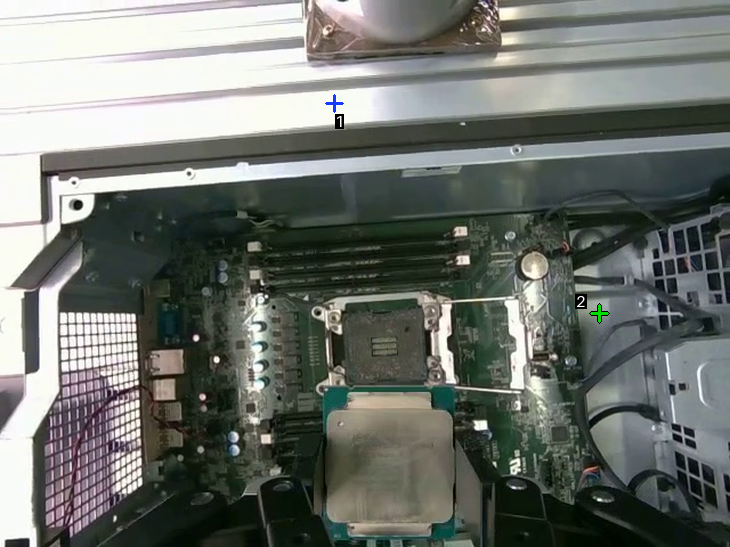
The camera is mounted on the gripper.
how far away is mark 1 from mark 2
26.7 centimetres.

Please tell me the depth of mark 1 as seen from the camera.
37.0 centimetres.

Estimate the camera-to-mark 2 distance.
34.3 centimetres.

